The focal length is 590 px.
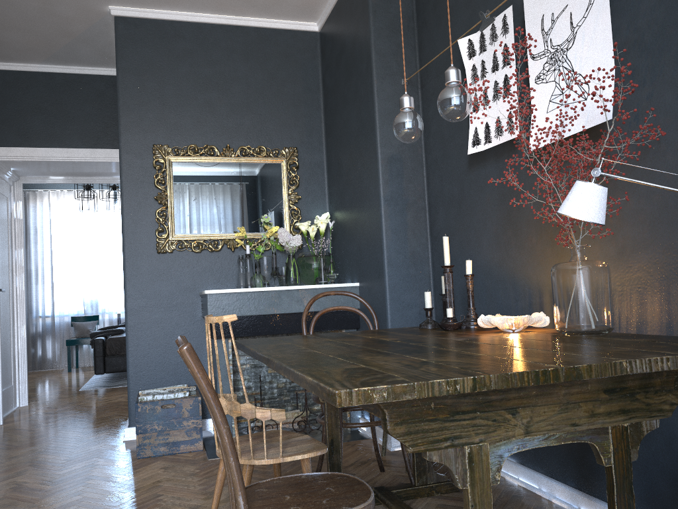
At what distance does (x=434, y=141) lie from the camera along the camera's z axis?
341 cm

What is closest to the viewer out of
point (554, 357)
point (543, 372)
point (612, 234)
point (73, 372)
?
point (543, 372)

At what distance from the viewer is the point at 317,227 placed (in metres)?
4.18

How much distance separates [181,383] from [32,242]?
6.26m

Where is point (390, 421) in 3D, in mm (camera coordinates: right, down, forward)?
(112, 339, 1261)

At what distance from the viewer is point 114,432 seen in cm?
423

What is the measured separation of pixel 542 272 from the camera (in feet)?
8.15

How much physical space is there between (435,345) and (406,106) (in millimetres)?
862

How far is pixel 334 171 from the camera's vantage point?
432 centimetres

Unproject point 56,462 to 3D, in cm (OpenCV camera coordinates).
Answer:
(-168, 118, 349)

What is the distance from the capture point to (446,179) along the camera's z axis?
3.29 metres

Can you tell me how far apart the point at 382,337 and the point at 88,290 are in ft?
26.5

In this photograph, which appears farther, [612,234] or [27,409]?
[27,409]

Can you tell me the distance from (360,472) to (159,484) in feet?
3.31

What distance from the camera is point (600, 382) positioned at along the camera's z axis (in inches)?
55.9

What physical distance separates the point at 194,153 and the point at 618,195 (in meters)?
3.00

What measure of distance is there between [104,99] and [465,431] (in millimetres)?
4869

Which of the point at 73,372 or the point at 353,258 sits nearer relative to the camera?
the point at 353,258

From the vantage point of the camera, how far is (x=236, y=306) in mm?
3652

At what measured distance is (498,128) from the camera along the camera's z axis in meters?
2.59

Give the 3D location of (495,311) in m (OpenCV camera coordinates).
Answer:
(0.76, 0.23, 2.85)

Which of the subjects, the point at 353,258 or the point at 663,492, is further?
the point at 353,258

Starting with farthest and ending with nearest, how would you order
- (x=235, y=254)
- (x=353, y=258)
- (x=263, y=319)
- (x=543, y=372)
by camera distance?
1. (x=235, y=254)
2. (x=353, y=258)
3. (x=263, y=319)
4. (x=543, y=372)
